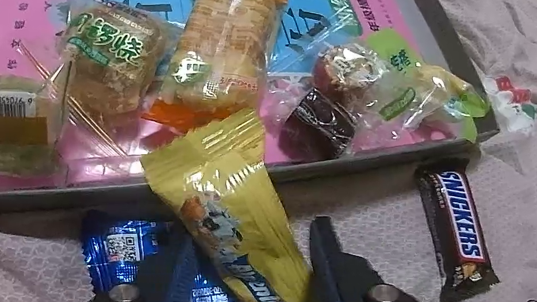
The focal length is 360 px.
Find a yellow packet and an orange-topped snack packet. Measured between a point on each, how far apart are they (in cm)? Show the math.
Yellow packet: at (209, 175), depth ≈ 11.2 cm
Orange-topped snack packet: at (215, 71), depth ≈ 14.3 cm
Offset in the image plane ≈ 3.9 cm
Depth offset = 14.3 - 11.2 = 3.1 cm
Straight-line distance = √(offset in the image plane² + depth offset²) = √(3.9² + 3.1²) = 5.0 cm
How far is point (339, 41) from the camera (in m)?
0.213
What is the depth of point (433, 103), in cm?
18.4
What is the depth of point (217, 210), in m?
0.109
